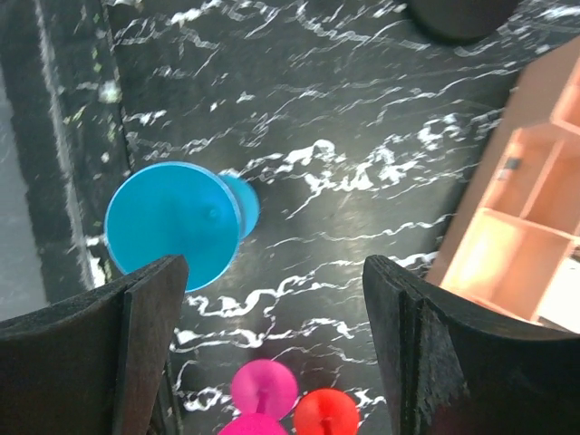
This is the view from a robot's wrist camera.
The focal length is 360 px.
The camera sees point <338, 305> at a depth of thirty-nine centimetres.
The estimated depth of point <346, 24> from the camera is thirty-seven centimetres.
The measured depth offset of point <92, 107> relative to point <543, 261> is six centimetres.
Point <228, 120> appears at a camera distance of thirty-eight centimetres.
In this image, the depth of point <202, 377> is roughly forty centimetres.
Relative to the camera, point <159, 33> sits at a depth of thirty-seven centimetres.
